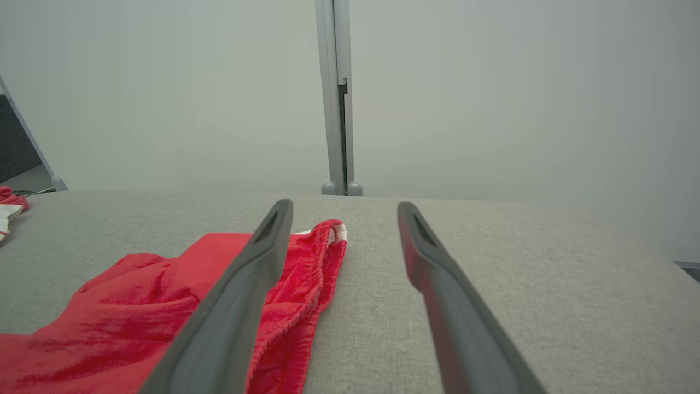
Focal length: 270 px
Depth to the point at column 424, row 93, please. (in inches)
About 22.5in.

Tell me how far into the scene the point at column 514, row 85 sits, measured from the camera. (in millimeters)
Looks like 535mm.

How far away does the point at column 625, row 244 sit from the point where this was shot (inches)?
11.3in from the camera.

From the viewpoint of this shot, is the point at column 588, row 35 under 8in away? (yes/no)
No.

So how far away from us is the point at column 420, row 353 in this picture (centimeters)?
Roughly 18.9cm from the viewpoint.

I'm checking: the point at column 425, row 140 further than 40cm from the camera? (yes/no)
Yes.

